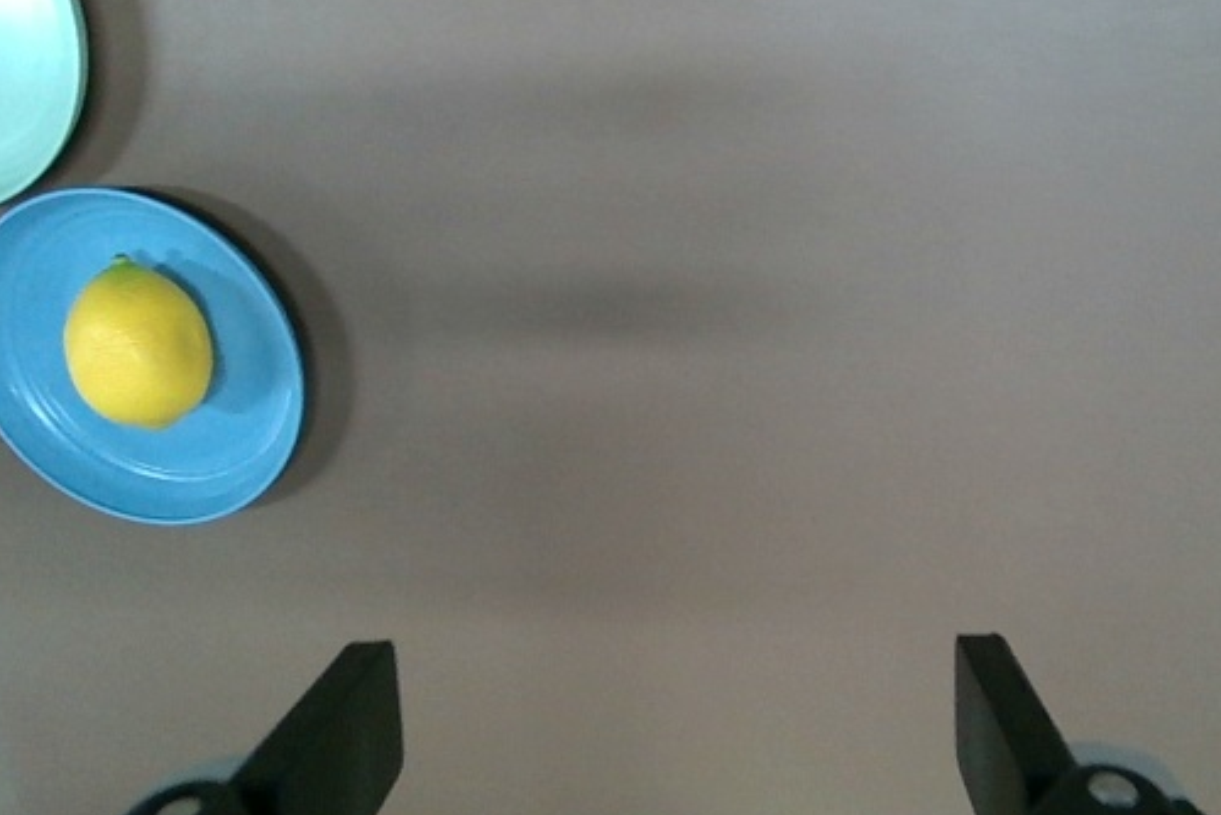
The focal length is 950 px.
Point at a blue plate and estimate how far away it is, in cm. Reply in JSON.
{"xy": [194, 471], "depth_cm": 55.1}
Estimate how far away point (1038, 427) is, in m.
0.497
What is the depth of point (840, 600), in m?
0.541
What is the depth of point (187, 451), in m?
0.548
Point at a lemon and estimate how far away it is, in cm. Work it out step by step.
Position in the image: (135, 336)
Edges: (81, 293), (194, 406)
Size in pixels = √((194 - 81)² + (406 - 293)²) = 160 px
Physical size ≈ 7.7 cm
Distance from the camera = focal length · physical size / size in pixels = 950 · 7.7 / 160 = 45.7 cm
